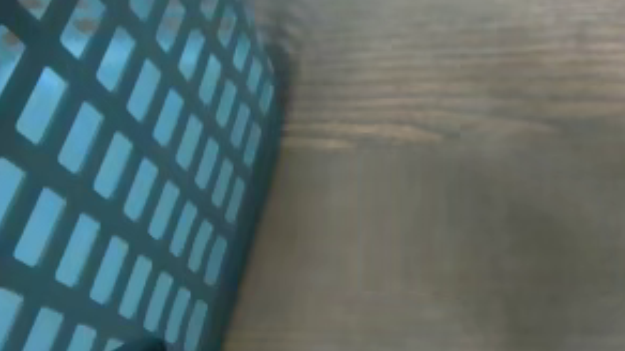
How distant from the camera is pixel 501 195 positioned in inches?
16.22

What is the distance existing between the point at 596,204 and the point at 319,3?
0.26m

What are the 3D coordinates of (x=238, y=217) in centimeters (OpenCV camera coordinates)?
(-4.0, 2.4, 42.4)

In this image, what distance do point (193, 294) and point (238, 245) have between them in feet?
0.18

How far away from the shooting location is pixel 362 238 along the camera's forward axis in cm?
43.4

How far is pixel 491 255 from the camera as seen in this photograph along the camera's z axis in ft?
1.31

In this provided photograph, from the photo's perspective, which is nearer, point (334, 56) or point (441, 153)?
point (441, 153)

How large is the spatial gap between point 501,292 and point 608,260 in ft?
0.21

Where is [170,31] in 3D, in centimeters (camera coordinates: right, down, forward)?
(-6.2, -6.6, 33.2)

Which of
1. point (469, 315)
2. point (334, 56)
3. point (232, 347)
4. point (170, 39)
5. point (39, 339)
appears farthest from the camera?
point (334, 56)

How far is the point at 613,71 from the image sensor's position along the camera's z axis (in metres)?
0.42

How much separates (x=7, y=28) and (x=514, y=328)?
10.91 inches

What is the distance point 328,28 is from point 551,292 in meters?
0.26

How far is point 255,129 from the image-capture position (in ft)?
1.42

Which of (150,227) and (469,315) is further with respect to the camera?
(469,315)

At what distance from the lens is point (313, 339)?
416 mm

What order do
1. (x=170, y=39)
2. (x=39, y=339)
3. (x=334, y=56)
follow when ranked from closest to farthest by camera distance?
(x=39, y=339), (x=170, y=39), (x=334, y=56)

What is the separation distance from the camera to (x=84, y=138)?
0.29 meters

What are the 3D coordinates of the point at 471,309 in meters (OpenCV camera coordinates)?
(0.090, 0.076, 0.389)

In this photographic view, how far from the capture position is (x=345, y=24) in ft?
1.69

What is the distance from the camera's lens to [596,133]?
0.41 meters

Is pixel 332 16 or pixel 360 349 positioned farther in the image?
pixel 332 16

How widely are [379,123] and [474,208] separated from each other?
92mm
